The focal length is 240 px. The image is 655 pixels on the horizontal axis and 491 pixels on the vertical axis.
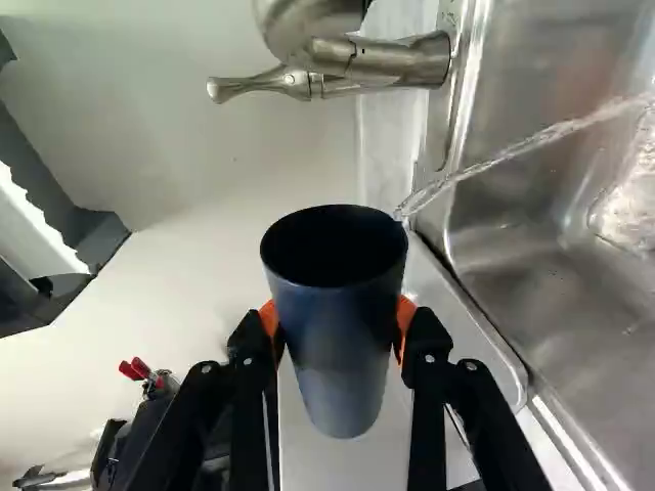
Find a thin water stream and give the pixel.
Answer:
[532, 138]

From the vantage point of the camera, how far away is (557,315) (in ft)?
0.984

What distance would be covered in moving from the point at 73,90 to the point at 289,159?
30.1cm

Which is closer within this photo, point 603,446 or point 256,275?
point 603,446

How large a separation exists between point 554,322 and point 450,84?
1.023 ft

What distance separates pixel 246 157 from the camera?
0.409 metres

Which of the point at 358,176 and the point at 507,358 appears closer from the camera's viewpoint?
the point at 507,358

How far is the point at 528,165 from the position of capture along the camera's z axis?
32.3 centimetres

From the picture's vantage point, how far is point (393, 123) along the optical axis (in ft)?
1.289

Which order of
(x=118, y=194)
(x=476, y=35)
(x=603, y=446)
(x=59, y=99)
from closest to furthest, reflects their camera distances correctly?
(x=603, y=446), (x=476, y=35), (x=59, y=99), (x=118, y=194)

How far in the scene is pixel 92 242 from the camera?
1.188ft

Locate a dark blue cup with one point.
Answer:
[342, 358]

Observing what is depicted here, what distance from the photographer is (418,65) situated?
264 mm

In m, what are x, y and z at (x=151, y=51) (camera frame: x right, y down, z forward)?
(-0.241, -0.266, 0.311)

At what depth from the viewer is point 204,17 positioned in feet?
0.991

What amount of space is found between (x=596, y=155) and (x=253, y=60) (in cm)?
47.9

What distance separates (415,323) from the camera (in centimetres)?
13.9

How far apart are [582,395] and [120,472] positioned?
0.722 metres

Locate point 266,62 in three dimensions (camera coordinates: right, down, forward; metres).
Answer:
(-0.098, -0.272, 0.342)
